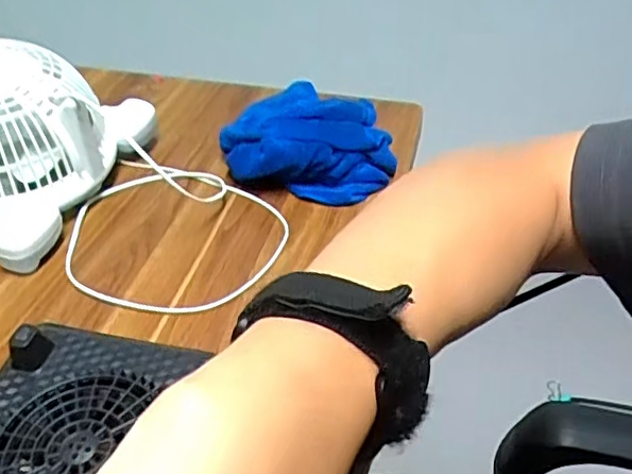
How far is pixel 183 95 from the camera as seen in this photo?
929 millimetres

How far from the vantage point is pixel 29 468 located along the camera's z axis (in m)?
0.39

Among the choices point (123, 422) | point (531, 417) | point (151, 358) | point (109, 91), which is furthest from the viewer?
point (109, 91)

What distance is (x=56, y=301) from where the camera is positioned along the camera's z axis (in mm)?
573

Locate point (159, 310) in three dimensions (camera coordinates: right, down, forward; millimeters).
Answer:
(-140, 66, 559)

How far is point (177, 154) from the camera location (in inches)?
31.28

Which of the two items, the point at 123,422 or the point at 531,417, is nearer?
the point at 123,422

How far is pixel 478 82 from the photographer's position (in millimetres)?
655

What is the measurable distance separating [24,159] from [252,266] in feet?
0.80

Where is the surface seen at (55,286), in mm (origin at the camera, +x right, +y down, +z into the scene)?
(-243, 46, 584)

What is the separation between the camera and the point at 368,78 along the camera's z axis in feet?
2.56

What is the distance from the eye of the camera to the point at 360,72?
77.2cm

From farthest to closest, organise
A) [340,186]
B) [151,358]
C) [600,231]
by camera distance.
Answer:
[340,186]
[151,358]
[600,231]

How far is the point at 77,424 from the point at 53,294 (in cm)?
19.8

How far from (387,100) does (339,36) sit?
0.487ft

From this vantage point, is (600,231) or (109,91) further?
(109,91)

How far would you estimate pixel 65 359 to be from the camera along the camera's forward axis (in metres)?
0.47

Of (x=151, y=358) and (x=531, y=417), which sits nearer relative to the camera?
(x=151, y=358)

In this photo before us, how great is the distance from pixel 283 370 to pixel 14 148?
0.53m

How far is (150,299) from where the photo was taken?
574 mm

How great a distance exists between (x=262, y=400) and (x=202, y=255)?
0.47 meters

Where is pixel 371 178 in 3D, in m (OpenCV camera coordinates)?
(0.060, -0.064, 0.680)

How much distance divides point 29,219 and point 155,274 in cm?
13.4
